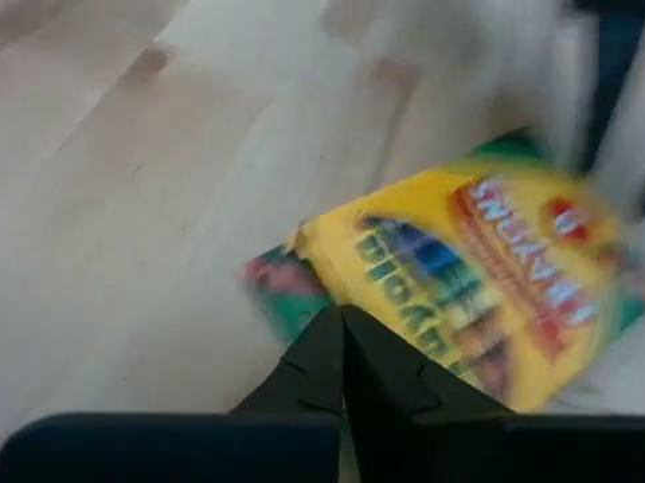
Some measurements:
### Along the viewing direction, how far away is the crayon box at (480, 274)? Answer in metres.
Its depth is about 0.12 metres.

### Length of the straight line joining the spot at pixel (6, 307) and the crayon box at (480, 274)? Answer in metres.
Close to 0.12 metres.

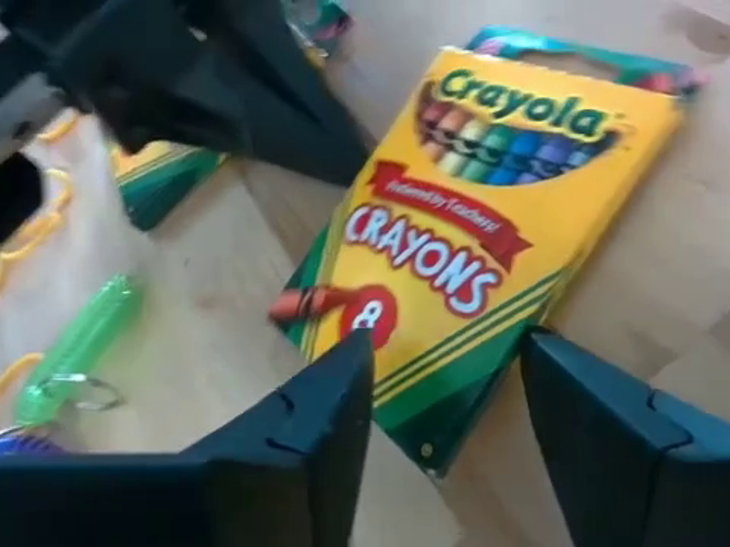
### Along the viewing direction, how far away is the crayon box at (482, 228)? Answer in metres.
Its depth is about 0.12 metres.

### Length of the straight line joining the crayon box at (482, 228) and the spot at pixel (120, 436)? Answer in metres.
Close to 0.14 metres.

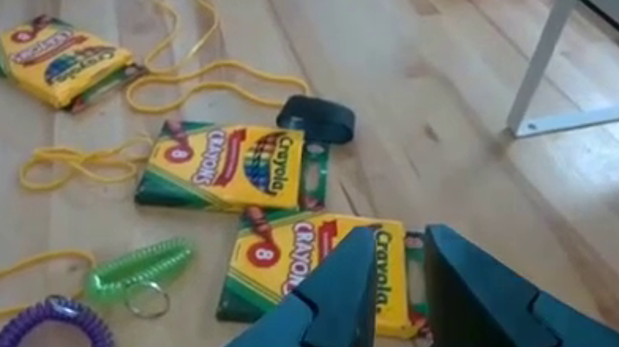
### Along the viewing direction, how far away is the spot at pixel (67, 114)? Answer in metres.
Its depth is about 0.38 metres.

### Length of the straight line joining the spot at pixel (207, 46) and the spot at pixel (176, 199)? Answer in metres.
Close to 0.18 metres.

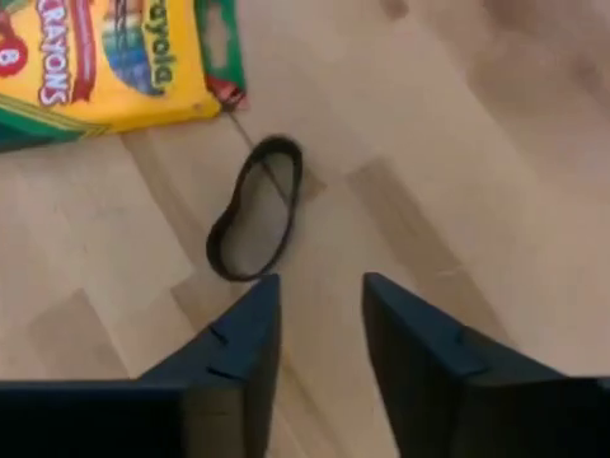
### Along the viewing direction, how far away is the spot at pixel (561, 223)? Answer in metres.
Its depth is about 0.16 metres.

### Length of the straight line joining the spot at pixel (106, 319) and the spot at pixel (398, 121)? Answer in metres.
Close to 0.14 metres.

